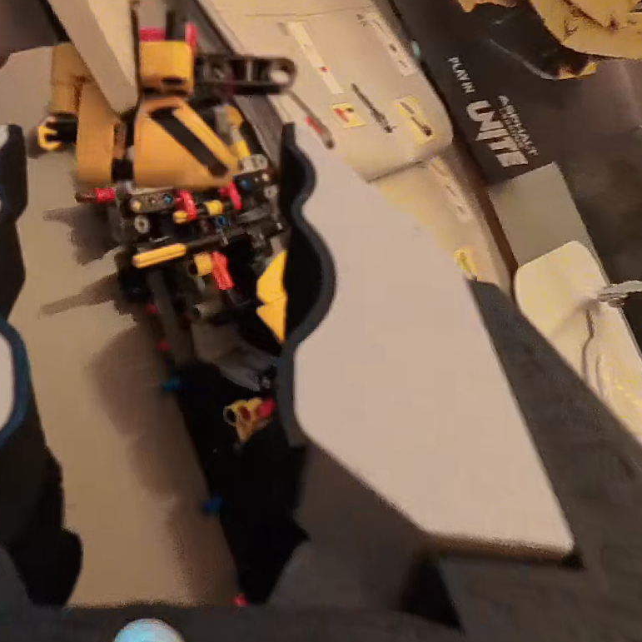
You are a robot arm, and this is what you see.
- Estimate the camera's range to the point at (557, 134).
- 50.9cm
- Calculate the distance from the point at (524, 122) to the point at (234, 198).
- 29.9cm
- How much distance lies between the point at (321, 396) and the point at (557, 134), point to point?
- 48.1cm
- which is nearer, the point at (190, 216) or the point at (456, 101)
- The point at (190, 216)
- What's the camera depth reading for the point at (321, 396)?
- 8.0cm
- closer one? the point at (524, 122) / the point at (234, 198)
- The point at (234, 198)
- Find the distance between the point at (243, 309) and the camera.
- 26.9cm
